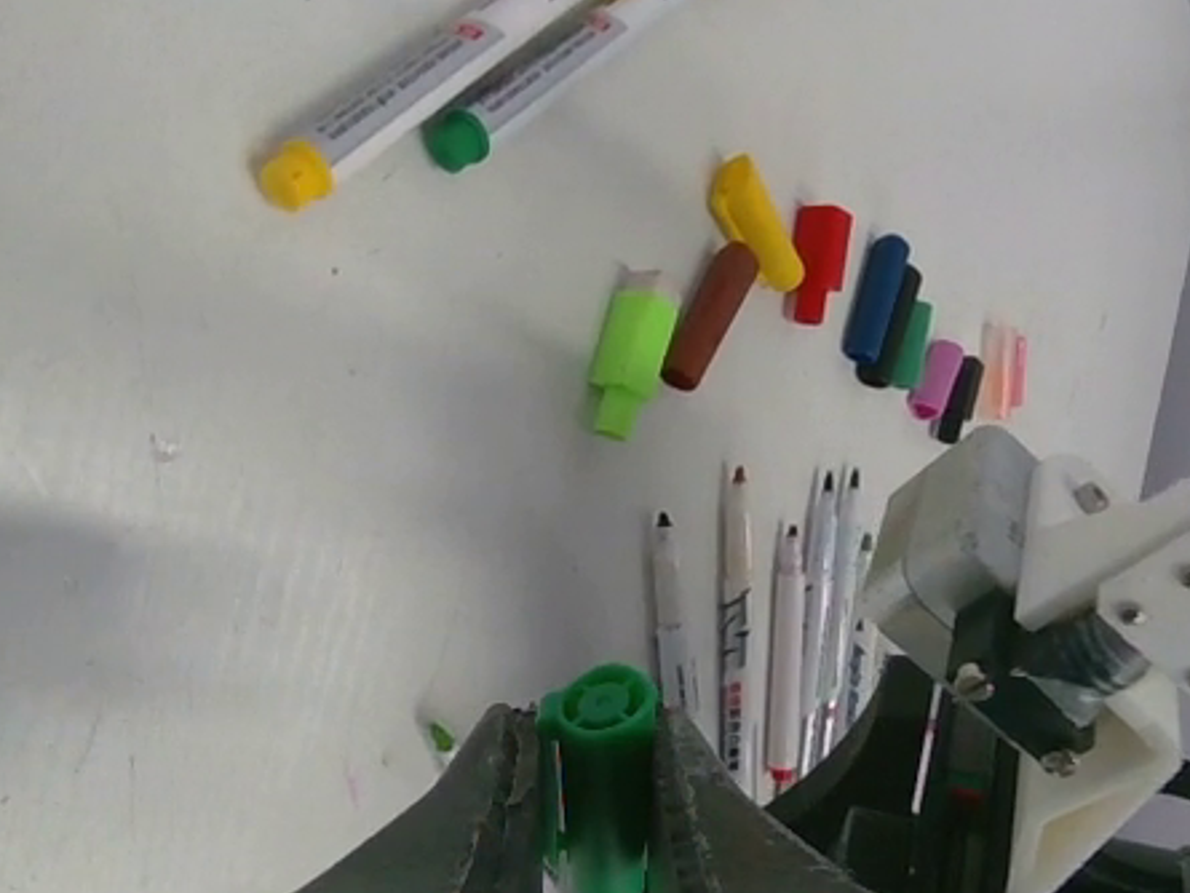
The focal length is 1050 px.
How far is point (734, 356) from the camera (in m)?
0.299
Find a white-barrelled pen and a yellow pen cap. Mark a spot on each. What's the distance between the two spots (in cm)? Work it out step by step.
White-barrelled pen: at (739, 725), depth ≈ 32.4 cm
Yellow pen cap: at (744, 209), depth ≈ 27.6 cm
Gap across the image ≈ 14.2 cm
Depth gap = 32.4 − 27.6 = 4.8 cm
Straight-line distance = √(gap across the image² + depth gap²) = √(14.2² + 4.8²) = 15.0 cm
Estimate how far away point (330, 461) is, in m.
0.200
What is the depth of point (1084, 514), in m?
0.169
